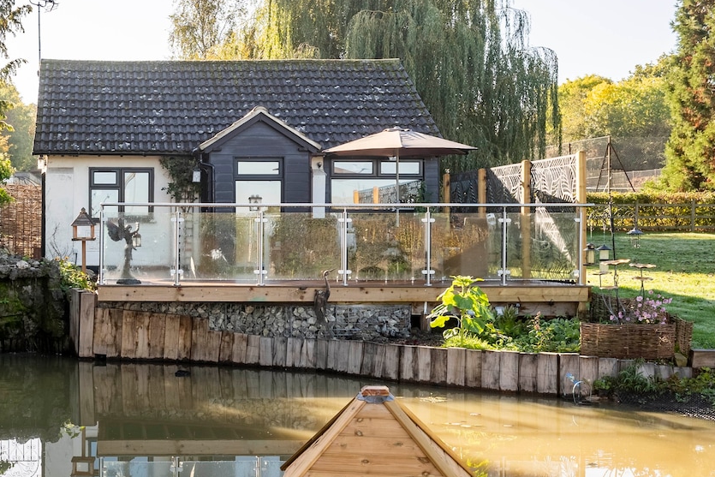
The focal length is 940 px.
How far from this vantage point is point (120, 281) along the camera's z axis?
1427 cm

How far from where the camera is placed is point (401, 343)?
13793 millimetres

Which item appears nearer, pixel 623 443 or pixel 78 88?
pixel 623 443

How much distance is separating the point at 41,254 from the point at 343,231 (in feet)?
27.4

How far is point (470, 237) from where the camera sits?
14423 mm

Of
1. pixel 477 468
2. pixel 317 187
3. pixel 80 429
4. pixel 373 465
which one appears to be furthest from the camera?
pixel 317 187

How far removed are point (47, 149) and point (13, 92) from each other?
57.1 meters

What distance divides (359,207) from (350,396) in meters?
3.10

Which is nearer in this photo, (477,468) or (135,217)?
(477,468)

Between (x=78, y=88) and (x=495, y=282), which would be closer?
(x=495, y=282)

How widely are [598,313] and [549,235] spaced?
1386mm

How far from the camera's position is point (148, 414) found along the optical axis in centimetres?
1136

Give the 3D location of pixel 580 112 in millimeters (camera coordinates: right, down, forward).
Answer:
(14847, -8390, 63682)

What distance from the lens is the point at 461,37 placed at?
24.2 m

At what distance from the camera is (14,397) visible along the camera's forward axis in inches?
491

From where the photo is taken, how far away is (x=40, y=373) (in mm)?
14235

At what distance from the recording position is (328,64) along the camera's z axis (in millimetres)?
22333

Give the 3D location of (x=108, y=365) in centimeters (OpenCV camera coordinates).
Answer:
(-395, 201, 1481)

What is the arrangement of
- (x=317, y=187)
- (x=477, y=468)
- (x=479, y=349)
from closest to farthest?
(x=477, y=468), (x=479, y=349), (x=317, y=187)

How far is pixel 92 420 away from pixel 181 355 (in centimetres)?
383

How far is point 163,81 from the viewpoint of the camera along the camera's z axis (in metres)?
21.4

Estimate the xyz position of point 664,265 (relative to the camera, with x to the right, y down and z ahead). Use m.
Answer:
(6.76, 0.61, 21.02)

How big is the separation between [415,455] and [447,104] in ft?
61.2
